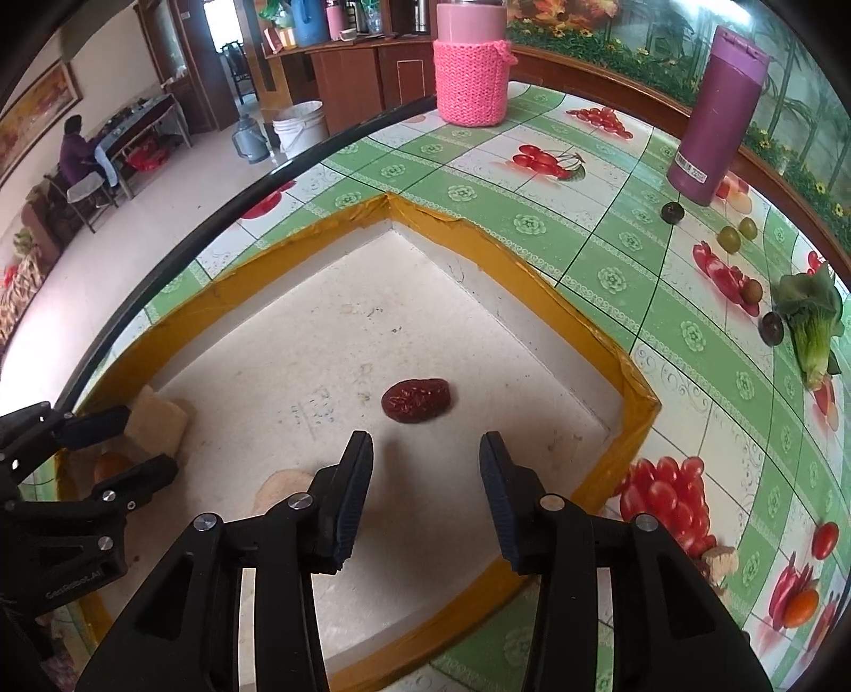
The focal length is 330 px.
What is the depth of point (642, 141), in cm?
28.3
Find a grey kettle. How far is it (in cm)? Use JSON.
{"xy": [249, 139], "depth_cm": 158.5}
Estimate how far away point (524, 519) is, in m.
0.073
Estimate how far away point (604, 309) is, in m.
0.170
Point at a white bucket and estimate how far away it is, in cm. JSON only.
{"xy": [300, 127], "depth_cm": 129.3}
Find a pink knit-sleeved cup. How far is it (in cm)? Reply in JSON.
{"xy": [472, 79], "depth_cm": 23.0}
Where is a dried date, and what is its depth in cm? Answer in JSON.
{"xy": [417, 400], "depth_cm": 13.7}
